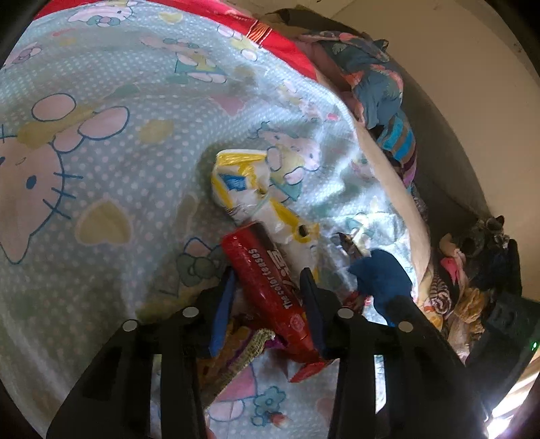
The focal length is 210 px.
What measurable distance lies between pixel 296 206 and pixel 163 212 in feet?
0.44

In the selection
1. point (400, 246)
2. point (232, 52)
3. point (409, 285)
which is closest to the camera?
point (409, 285)

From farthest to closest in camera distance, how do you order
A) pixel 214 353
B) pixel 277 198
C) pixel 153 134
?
pixel 277 198, pixel 153 134, pixel 214 353

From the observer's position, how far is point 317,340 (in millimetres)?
76

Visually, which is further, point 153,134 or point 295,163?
point 295,163

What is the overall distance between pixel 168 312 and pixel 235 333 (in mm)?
35

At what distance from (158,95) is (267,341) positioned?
17.7 centimetres

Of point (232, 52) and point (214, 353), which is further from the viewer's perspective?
point (232, 52)

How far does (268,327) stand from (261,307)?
0.01 meters

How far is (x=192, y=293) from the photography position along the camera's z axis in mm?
102

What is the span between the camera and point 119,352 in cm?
5.0

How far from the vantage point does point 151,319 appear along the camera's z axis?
7.8 centimetres

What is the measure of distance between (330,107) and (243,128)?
337mm

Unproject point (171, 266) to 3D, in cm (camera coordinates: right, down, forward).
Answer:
(-5.0, 2.3, 9.8)

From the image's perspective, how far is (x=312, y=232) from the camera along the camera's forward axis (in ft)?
0.49

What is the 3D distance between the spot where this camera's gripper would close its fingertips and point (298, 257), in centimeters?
2.4

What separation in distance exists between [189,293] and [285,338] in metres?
0.06

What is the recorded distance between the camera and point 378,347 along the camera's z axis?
0.209 ft

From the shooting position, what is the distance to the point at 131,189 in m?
0.09

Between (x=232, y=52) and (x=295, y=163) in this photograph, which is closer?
(x=295, y=163)

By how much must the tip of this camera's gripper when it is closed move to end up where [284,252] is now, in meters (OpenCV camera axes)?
(0.011, -0.015, 0.004)

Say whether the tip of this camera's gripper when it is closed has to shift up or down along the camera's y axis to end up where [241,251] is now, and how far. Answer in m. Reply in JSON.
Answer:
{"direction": "up", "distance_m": 0.019}

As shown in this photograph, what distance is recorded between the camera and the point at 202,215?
127mm

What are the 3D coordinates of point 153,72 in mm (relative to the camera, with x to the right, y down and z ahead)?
(-101, -132, 124)

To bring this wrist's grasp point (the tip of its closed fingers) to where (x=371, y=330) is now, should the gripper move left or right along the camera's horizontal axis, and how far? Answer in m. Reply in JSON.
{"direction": "right", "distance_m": 0.041}

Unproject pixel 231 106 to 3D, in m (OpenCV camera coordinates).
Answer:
(-0.031, -0.096, 0.150)

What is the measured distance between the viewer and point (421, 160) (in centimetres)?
122.1
